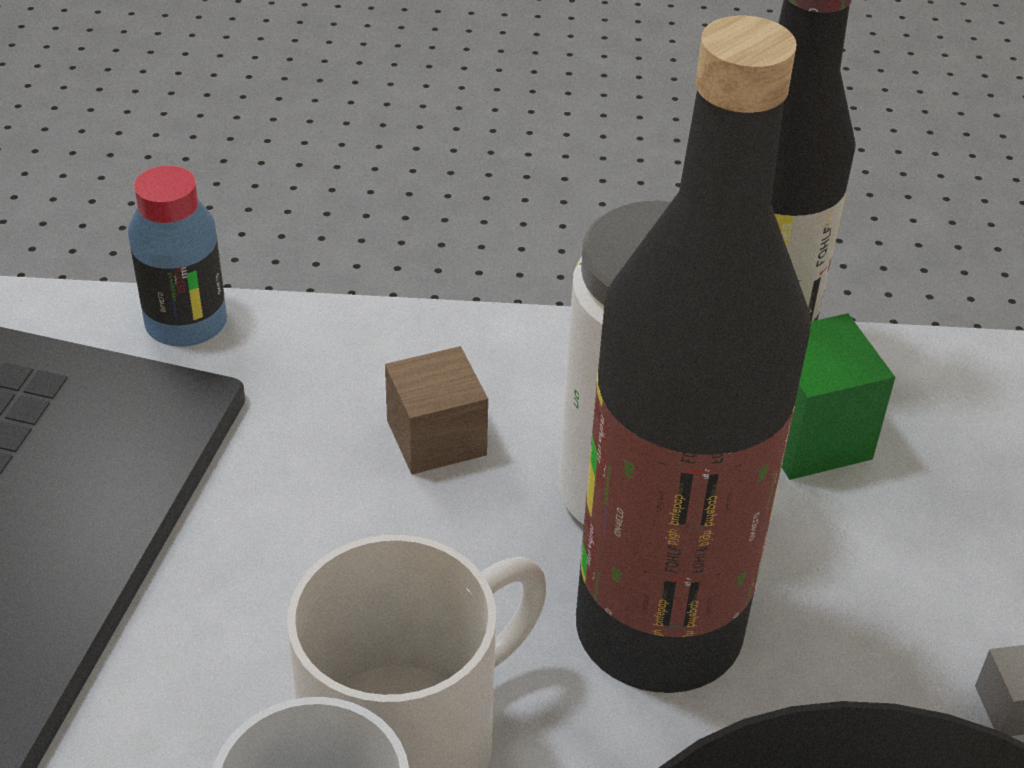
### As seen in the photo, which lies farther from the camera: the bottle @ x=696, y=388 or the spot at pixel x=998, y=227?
spot at pixel x=998, y=227

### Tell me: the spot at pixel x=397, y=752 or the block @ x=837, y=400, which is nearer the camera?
spot at pixel x=397, y=752

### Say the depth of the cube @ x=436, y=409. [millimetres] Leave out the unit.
747

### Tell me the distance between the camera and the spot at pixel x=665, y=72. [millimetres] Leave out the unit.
2385

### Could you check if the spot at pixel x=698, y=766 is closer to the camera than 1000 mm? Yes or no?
yes

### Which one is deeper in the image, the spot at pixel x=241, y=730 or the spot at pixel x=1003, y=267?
spot at pixel x=1003, y=267

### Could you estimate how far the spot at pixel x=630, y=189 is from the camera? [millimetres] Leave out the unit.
2173

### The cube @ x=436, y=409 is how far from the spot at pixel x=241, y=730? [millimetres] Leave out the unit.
235

